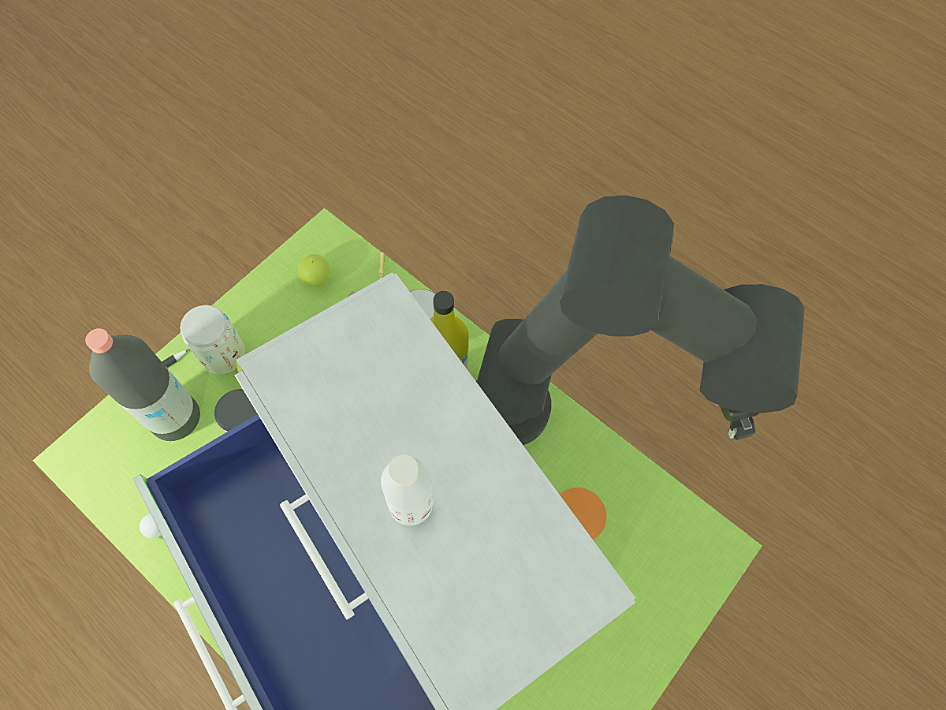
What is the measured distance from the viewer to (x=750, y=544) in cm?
123.0

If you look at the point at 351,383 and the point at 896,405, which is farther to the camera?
the point at 896,405

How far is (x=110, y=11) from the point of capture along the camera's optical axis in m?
2.915

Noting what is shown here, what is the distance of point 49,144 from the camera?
263.8 cm

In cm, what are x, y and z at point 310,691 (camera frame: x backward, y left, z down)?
(-100.8, 21.8, 45.3)

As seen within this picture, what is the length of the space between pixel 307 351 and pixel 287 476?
0.259 m

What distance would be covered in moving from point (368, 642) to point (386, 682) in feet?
0.190

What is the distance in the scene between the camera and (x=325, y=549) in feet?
3.567

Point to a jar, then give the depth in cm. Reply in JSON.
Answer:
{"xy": [212, 339], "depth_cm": 122.8}

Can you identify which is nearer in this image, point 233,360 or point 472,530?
point 472,530

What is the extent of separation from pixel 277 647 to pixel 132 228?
1895 mm

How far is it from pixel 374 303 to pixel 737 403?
18.88 inches

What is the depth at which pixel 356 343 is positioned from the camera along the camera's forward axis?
3.193 ft

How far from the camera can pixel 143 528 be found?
46.56 inches

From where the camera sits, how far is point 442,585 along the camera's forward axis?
84.9cm

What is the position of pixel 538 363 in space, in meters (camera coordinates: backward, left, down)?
(-1.024, -0.089, 0.011)

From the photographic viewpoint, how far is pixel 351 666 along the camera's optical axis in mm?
1023

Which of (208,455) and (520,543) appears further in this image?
(208,455)
